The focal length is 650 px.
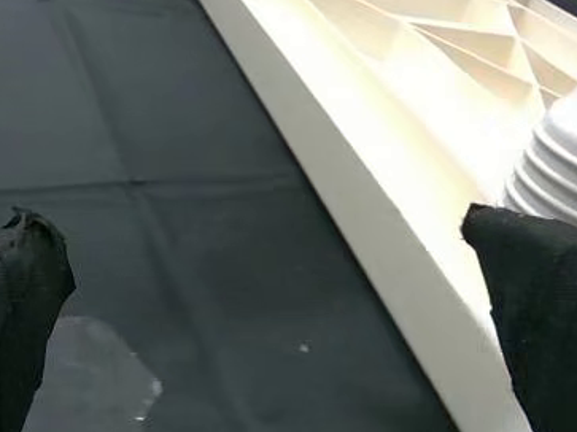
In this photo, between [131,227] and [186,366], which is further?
[131,227]

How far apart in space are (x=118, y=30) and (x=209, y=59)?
6.1 cm

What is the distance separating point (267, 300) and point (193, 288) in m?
0.03

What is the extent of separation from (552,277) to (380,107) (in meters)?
0.28

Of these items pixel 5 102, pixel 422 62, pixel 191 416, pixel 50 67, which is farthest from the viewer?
pixel 422 62

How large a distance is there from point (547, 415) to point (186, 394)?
0.453 feet

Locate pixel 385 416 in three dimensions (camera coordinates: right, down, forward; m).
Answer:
(0.031, 0.066, 0.223)

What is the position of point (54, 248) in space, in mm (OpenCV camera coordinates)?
(-35, 5, 96)

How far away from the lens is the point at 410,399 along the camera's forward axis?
232 mm

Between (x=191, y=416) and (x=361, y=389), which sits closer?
(x=191, y=416)

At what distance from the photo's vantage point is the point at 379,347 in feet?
0.81

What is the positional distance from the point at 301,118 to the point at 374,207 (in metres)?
0.08

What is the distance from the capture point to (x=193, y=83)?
375 millimetres

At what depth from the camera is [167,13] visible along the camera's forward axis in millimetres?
447

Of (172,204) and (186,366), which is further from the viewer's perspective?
(172,204)

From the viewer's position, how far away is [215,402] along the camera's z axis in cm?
20.7

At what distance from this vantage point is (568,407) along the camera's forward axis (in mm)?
83

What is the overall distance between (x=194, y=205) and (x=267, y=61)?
121 millimetres

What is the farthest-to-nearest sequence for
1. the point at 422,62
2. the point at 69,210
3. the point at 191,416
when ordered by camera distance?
the point at 422,62, the point at 69,210, the point at 191,416

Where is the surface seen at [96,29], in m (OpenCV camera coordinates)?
(-0.122, -0.118, 0.396)

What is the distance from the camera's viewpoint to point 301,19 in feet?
1.43

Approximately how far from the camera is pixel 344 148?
29.2 cm

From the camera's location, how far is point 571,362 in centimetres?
8.2
